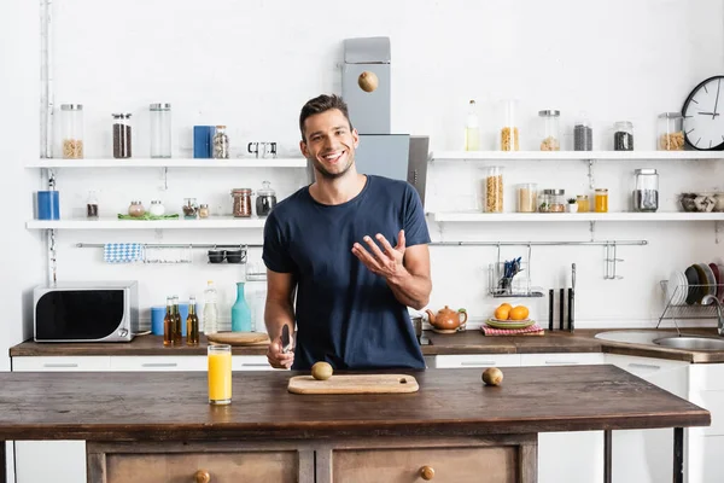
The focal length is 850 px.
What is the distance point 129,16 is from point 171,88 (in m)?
0.48

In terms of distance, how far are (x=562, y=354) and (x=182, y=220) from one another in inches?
85.6

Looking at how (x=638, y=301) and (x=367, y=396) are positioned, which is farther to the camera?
(x=638, y=301)

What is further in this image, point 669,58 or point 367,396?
point 669,58

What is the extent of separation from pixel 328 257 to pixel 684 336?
275 centimetres

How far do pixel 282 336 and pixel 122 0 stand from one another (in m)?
2.99

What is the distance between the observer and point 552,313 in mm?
4992

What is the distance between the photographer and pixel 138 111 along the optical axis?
493 centimetres

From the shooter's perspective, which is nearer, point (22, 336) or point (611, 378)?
point (611, 378)

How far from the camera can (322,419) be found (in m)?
2.21

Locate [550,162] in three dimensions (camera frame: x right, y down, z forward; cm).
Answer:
(112, -47, 504)

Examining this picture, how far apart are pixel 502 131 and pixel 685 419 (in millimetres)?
2796

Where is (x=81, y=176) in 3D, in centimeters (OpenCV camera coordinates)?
(-164, -38, 495)

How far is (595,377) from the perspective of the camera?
2.73 metres

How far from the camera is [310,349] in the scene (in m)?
2.91

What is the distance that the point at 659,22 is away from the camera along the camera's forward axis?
5.04 metres

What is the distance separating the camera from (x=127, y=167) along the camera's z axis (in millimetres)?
4914

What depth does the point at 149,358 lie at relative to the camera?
4.35 m

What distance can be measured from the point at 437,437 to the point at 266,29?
3272 millimetres

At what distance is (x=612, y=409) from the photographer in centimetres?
231

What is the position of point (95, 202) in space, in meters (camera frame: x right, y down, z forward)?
(-1.53, -0.23, 4.89)
